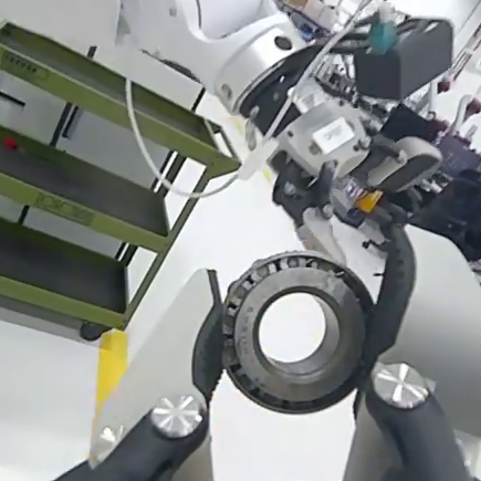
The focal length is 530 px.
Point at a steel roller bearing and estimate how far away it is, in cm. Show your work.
Pixel: (320, 380)
Edges: (287, 413), (304, 252)
Apparent size = √((304 − 287)² + (413 − 252)²) = 162 px
Actual size ≈ 3.7 cm
Distance from the camera = focal length × actual size / apparent size = 530 × 3.7 / 162 = 12.1 cm
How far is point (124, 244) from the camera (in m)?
1.814
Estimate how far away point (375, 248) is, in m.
3.757
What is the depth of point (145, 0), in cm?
36.2
